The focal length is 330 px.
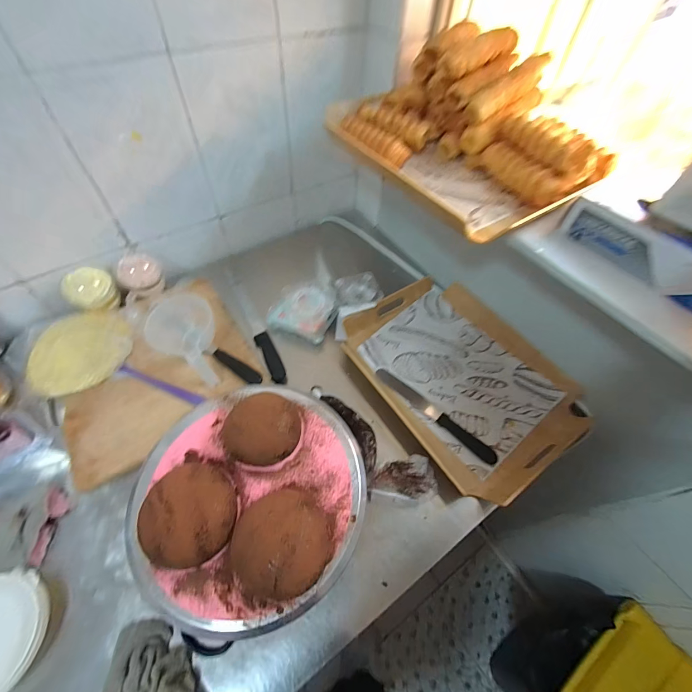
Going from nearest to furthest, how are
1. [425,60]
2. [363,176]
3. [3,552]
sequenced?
[3,552] < [425,60] < [363,176]

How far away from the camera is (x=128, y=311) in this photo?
65.6 cm

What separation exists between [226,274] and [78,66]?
0.42 m

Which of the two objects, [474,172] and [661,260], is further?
[474,172]

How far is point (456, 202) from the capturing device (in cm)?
52.3

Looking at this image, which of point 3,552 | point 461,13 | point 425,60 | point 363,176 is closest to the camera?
point 3,552

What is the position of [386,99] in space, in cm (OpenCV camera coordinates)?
(8.1, -49.1, 66.4)

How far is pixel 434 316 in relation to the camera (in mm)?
766

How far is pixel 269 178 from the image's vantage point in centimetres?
78.9

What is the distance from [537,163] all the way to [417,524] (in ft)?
1.89

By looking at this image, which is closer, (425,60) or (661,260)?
(661,260)

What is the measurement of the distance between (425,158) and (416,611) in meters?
1.28

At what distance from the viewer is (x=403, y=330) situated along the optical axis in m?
0.74

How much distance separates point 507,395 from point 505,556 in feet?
2.70

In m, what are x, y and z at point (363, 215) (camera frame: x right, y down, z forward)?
(0.052, -0.384, 0.983)

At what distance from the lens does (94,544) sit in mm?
500

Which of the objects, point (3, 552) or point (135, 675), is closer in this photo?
point (135, 675)

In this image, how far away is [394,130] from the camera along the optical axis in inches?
23.16

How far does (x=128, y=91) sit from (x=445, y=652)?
1.58m

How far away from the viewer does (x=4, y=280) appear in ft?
2.03

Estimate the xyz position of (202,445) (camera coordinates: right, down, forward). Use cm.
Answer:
(-19.8, 13.7, 46.0)

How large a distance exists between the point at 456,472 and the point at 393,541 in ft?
0.52

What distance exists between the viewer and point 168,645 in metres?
0.43
